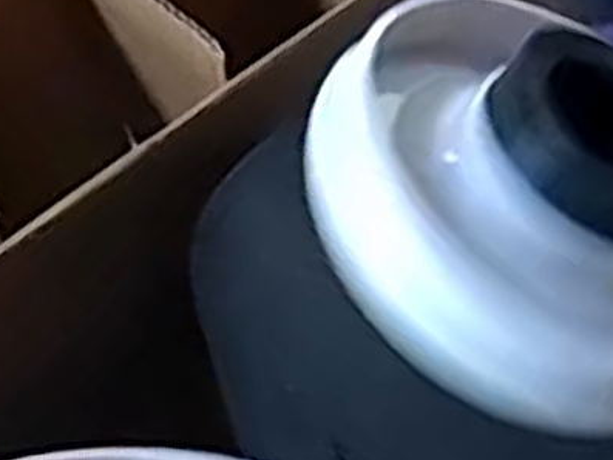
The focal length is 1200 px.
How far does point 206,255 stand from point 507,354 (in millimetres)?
259

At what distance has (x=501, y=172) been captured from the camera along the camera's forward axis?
0.930ft

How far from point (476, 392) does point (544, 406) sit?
0.016 metres

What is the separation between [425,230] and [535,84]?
0.048m

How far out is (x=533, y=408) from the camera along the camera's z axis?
271mm

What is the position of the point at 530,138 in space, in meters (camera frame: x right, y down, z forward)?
(0.052, -0.022, 0.279)

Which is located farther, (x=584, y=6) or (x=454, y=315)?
(x=584, y=6)

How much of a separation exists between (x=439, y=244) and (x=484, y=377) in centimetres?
3.3

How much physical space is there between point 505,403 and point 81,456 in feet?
0.309

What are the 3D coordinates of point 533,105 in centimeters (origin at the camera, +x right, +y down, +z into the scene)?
(5.4, -2.9, 28.1)

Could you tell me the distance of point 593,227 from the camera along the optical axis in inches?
10.97

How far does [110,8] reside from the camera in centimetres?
58.0

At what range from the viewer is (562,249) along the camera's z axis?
0.925 feet

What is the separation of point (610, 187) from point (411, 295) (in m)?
0.054

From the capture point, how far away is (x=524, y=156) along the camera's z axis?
0.279m

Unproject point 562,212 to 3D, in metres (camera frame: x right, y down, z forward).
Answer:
(0.060, -0.004, 0.279)

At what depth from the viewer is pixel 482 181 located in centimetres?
28.5

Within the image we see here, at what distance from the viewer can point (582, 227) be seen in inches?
11.00

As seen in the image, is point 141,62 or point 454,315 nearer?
point 454,315

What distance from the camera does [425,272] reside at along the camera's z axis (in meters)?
0.265
